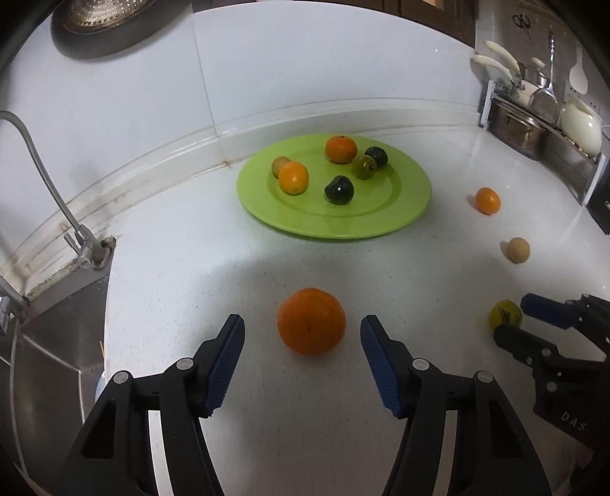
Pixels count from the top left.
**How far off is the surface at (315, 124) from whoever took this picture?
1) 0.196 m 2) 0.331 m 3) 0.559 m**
2

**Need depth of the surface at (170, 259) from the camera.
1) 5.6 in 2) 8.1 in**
2

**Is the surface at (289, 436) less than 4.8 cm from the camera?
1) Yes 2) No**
2

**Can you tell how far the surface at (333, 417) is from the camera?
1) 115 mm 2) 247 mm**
1

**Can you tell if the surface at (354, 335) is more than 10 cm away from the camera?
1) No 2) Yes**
2

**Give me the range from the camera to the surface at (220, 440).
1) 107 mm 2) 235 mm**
1

